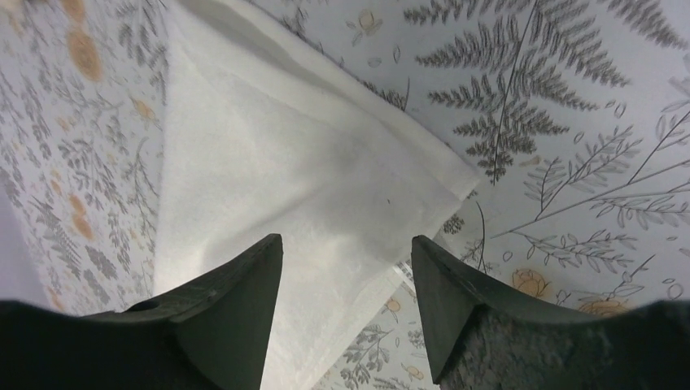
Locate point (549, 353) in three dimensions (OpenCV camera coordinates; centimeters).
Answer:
(2.9, 2.2, 5.0)

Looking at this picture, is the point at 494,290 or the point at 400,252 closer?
the point at 494,290

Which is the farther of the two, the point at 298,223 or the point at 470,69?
the point at 298,223

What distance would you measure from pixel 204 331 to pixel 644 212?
0.579 ft

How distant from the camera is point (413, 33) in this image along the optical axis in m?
0.16

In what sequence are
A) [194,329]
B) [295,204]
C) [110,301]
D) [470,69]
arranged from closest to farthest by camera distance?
1. [194,329]
2. [470,69]
3. [295,204]
4. [110,301]

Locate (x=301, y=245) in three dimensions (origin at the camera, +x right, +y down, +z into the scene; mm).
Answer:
(-33, 33, 253)

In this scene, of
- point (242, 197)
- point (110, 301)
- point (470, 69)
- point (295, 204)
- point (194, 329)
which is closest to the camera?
point (194, 329)

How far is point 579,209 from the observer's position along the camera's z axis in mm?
161

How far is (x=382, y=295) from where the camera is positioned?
0.25 m

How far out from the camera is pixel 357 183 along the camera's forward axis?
210 mm

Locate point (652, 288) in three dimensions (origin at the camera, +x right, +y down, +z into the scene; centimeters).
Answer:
(14.2, 4.1, 16.3)

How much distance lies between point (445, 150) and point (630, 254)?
9.6cm

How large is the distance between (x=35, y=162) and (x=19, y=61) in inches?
5.74

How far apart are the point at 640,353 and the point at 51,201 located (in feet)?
1.98

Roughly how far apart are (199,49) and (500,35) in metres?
0.18

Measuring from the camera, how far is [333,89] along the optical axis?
0.626ft

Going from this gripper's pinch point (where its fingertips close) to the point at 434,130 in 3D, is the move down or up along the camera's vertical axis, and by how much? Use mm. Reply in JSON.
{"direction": "up", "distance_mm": 52}

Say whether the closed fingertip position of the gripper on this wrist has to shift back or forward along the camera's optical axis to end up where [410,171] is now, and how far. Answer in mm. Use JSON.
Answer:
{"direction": "forward", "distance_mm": 40}

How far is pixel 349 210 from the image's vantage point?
22.2 cm

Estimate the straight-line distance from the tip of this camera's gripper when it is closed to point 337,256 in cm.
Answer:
9.6

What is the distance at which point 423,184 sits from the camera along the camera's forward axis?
0.624 feet

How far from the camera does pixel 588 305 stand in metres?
0.18

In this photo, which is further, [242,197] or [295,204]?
[242,197]

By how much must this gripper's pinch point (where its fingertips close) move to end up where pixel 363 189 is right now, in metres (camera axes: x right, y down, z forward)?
(0.010, -0.023, 0.061)

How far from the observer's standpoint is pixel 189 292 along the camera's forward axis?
8.4 centimetres

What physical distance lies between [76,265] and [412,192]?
58.2 cm
